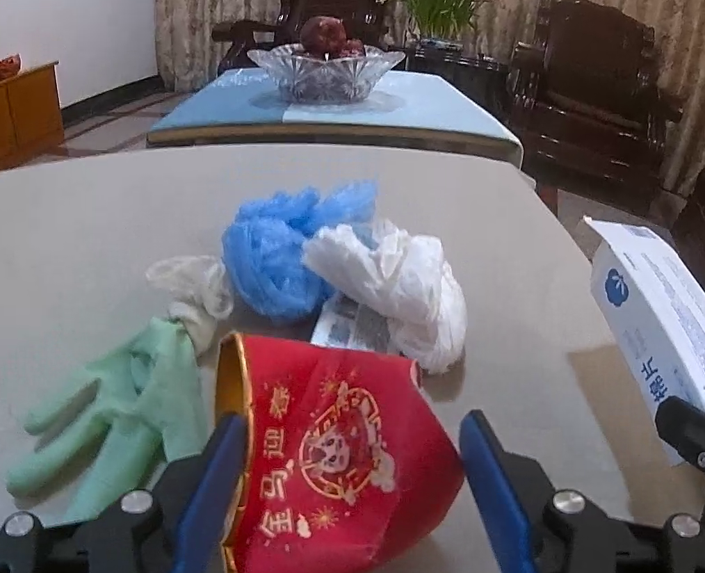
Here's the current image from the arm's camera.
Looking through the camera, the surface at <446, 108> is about 28.3 in away.
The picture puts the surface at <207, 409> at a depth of 7.6 in.
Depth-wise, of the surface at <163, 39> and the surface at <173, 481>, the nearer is the surface at <173, 481>.
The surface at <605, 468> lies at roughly 6.7 in from the camera.
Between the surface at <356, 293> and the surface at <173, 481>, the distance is 5.7 in.
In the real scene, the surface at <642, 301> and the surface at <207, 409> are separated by 8.2 in, point to point.
